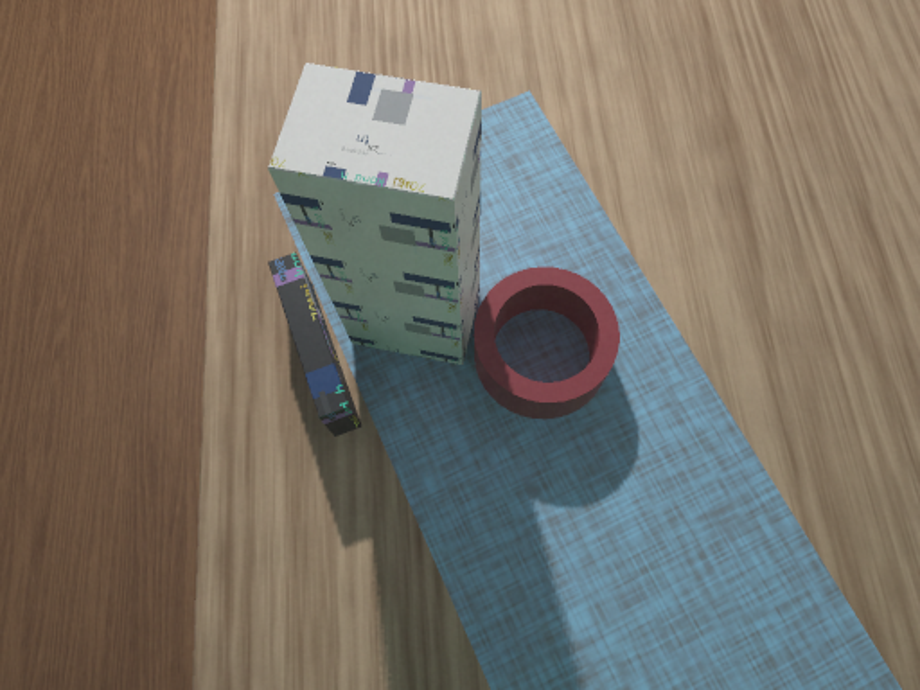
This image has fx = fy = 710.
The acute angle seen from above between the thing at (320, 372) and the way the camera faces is 18°.
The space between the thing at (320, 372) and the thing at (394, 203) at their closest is 1.4 centimeters.
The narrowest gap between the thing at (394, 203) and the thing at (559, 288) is 0.5 centimeters.
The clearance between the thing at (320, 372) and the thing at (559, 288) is 9.7 centimeters.
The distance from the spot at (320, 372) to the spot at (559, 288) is 18.5 centimeters.
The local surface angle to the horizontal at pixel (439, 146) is 0°.
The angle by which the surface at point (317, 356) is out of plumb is 90°.
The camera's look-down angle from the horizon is 70°.
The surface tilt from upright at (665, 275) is 90°.
